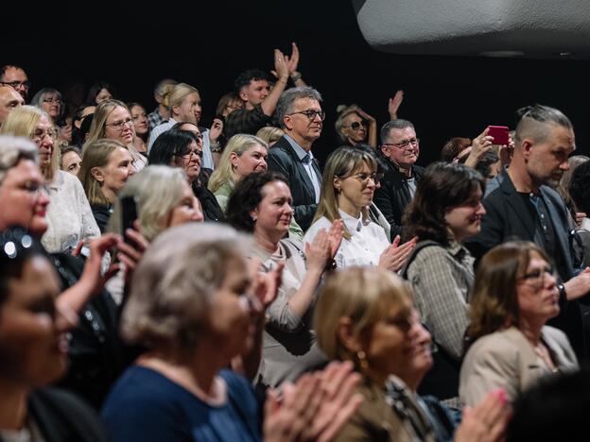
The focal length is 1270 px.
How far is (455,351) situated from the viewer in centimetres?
399

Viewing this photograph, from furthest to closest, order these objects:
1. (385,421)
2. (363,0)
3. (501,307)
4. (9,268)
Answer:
1. (363,0)
2. (501,307)
3. (385,421)
4. (9,268)

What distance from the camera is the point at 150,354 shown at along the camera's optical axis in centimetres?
246

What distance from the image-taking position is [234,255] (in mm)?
2435

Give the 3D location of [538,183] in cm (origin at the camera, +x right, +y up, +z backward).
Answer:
(94, 14, -491)

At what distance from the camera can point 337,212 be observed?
5.30 m

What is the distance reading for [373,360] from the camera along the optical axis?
9.46ft

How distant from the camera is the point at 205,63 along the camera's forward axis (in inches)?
398

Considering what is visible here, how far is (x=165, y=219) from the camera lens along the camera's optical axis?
138 inches

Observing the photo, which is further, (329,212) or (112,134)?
(112,134)

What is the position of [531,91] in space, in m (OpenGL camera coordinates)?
(1.87, 1.02, -10.03)

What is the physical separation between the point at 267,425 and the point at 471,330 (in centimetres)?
150

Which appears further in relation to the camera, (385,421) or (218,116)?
(218,116)

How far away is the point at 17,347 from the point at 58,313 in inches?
4.7

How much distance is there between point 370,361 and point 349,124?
5.44m

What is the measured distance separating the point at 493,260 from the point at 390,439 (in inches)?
42.4

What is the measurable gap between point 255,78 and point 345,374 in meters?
5.98

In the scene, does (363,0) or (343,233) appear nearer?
(343,233)

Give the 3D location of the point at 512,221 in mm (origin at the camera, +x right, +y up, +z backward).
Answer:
(813, -2, -4745)

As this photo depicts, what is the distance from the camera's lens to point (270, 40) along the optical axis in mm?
10073

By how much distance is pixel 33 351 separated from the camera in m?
2.16

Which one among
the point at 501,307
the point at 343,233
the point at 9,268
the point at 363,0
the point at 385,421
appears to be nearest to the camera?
the point at 9,268

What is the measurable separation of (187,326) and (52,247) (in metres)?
2.57
